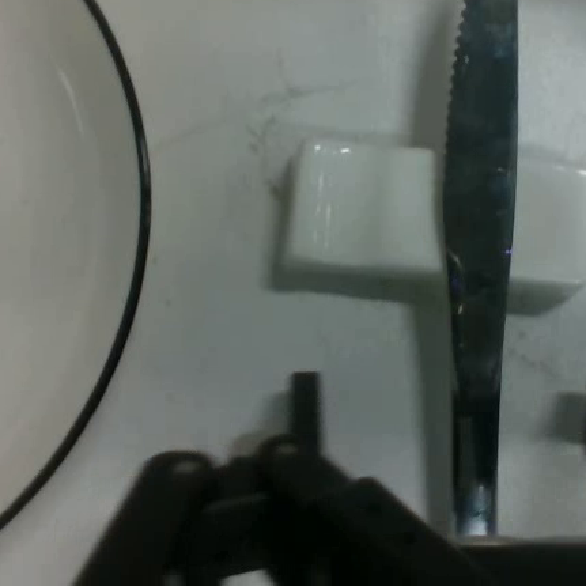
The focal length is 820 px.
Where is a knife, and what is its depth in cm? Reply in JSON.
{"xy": [484, 89], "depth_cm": 19.7}
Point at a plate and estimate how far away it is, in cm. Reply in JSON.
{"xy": [15, 192], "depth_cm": 20.6}
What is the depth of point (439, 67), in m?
0.215
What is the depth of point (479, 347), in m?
0.193
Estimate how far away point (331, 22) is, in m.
0.217
